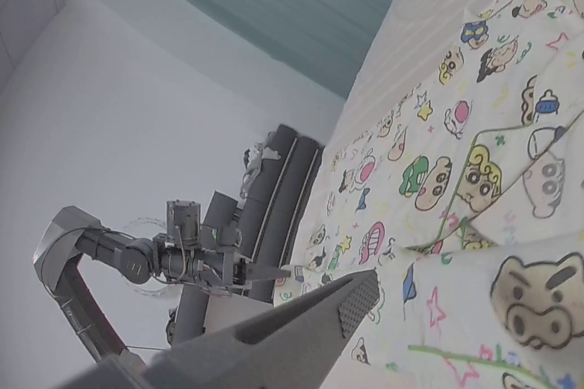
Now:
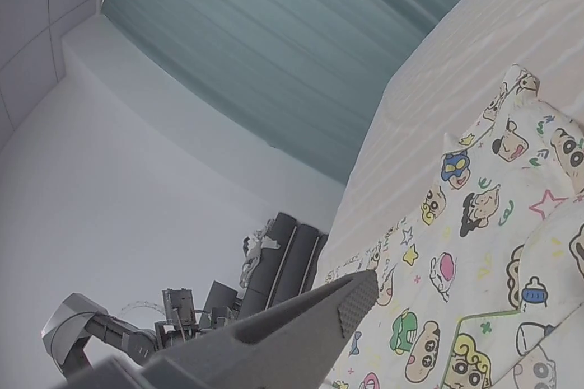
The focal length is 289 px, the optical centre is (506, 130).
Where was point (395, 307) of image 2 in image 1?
[407, 158]
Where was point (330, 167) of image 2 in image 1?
[331, 80]
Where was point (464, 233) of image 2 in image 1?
[481, 78]
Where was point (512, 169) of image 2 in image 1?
[531, 21]
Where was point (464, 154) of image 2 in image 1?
[483, 23]
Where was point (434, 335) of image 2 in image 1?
[445, 168]
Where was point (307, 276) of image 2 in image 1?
[305, 186]
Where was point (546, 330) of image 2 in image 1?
[557, 132]
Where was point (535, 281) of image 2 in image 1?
[548, 94]
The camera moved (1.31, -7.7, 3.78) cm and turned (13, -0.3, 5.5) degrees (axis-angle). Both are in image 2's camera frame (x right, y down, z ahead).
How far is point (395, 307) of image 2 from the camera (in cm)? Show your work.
Same point in image 1: (407, 158)
Lens distortion: too large to triangulate
Depth ≈ 27.4 cm
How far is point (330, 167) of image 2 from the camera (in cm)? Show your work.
Same point in image 1: (331, 80)
Lens distortion: too large to triangulate
Depth ≈ 216.0 cm
